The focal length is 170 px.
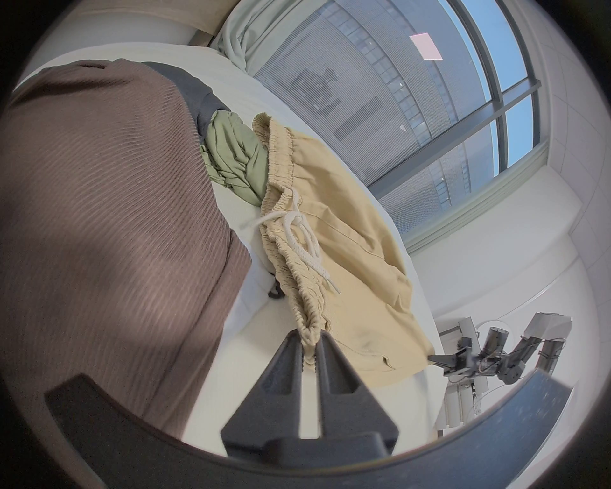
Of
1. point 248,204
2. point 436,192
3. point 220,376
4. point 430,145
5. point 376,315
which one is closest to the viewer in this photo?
point 220,376

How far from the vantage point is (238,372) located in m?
0.09

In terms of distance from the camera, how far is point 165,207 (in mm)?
74

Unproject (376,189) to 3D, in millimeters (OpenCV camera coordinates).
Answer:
(628, -497, 1359)

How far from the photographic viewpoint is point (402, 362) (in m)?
0.20

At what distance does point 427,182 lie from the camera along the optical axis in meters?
1.28

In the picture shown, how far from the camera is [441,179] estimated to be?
4.121 feet

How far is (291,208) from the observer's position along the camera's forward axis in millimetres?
159

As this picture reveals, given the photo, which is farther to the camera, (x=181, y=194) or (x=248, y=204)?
(x=248, y=204)

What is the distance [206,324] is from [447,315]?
7.990ft

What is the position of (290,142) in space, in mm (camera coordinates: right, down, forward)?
(-18, -125, 181)

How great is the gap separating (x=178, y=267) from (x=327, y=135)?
1.31 meters

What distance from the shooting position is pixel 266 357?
108mm

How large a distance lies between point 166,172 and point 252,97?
1.709 ft

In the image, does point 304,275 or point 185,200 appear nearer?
point 185,200

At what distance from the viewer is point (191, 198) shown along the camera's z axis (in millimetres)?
90

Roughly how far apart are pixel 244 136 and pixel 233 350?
0.667 feet

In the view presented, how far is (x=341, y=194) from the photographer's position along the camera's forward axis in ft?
0.65

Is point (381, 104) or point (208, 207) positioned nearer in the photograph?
point (208, 207)

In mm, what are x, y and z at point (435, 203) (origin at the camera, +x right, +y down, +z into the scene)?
(1410, -459, 1483)

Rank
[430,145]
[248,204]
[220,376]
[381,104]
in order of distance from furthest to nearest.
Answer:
[430,145], [381,104], [248,204], [220,376]

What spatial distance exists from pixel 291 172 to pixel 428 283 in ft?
7.47

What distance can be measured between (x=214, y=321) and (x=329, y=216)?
0.16 meters
